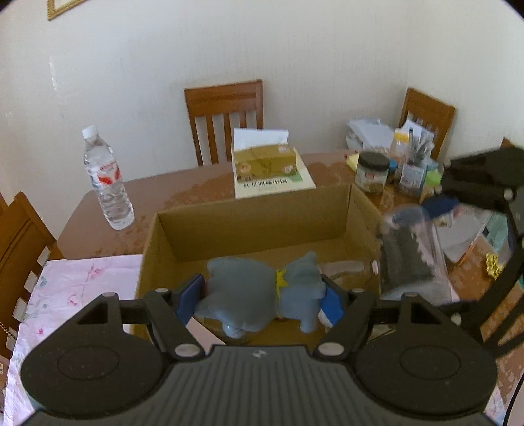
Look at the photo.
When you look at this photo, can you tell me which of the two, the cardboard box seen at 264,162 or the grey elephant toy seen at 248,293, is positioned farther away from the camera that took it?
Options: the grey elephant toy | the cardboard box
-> the cardboard box
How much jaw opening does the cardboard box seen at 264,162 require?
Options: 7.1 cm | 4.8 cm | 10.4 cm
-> 7.1 cm
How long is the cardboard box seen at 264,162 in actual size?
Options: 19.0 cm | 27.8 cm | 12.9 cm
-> 12.9 cm
